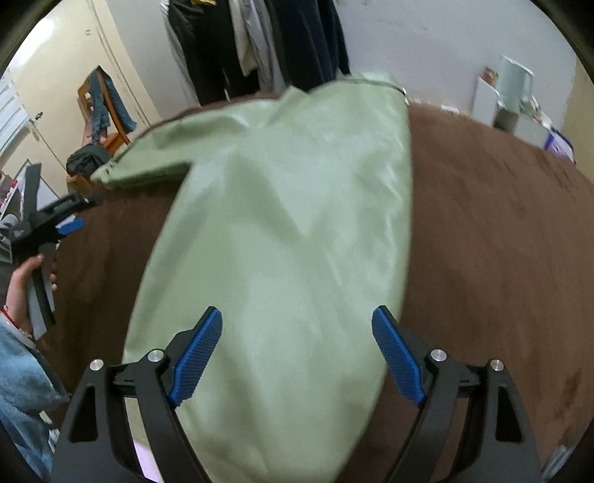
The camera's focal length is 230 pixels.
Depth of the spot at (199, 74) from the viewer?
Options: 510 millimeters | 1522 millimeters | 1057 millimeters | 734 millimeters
734 millimeters
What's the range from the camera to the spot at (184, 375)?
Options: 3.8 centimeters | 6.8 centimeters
6.8 centimeters
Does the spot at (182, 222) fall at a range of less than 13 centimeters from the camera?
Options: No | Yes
No
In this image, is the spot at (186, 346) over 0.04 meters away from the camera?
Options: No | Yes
Yes
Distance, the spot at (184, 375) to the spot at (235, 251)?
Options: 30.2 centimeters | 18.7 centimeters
18.7 centimeters
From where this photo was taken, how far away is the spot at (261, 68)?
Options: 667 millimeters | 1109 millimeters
667 millimeters
